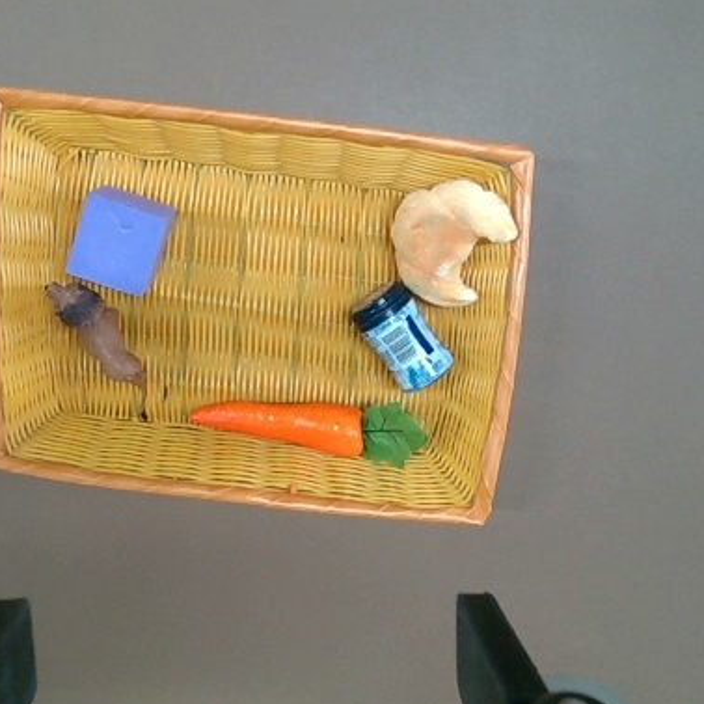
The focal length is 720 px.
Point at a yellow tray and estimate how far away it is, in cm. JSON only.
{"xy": [280, 239], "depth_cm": 56.9}
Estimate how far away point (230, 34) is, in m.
0.544
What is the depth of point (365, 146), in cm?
50.5
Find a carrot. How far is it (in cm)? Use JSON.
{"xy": [321, 425], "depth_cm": 56.0}
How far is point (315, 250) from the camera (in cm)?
57.1
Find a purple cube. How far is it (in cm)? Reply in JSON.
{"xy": [123, 230], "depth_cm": 50.7}
